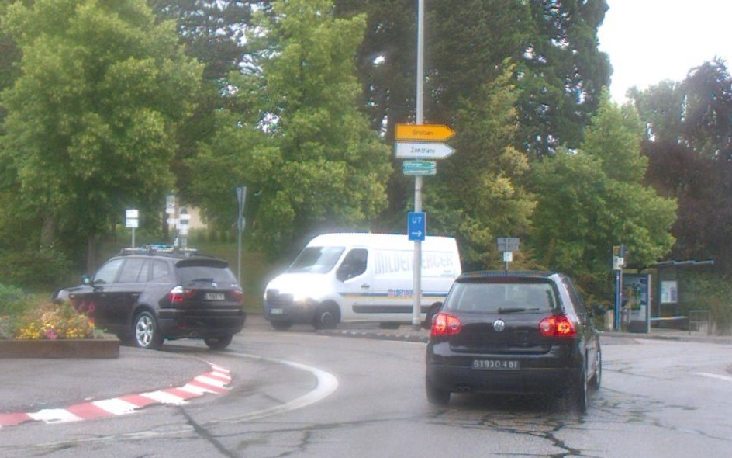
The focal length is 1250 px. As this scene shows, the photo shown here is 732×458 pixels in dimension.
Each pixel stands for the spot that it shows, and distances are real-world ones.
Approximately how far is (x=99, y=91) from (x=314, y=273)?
1098 centimetres

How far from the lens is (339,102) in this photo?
41.1 m

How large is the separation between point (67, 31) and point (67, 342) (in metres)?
22.1

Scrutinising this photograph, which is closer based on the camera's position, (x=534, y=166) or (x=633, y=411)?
(x=633, y=411)

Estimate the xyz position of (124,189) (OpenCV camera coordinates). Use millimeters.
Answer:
(-7678, -1181, 39311)

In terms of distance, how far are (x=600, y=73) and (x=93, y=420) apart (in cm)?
5178

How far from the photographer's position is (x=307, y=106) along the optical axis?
41303mm

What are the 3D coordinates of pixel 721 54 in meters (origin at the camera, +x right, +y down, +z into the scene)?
(15.74, -7.36, 57.65)

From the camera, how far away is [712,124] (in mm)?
59203

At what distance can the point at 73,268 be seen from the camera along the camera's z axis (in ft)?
142

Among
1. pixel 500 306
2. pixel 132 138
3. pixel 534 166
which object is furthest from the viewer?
pixel 534 166

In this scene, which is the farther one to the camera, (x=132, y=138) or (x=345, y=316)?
(x=132, y=138)

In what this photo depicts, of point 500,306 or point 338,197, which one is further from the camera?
point 338,197

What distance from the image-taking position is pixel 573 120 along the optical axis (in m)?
63.2

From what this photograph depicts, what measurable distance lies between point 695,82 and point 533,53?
7325 mm

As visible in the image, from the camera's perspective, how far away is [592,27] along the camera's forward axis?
62.8 meters

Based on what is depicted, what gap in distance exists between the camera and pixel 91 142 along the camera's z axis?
34.8 m

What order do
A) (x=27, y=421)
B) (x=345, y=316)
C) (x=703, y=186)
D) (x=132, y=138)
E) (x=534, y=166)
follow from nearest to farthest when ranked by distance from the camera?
(x=27, y=421) → (x=345, y=316) → (x=132, y=138) → (x=534, y=166) → (x=703, y=186)

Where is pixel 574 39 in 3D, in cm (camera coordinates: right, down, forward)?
(980, -850, 6045)

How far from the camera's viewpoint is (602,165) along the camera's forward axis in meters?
52.5

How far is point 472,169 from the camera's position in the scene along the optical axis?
46.3m

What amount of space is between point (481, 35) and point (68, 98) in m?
17.1

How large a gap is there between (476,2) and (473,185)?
649 cm
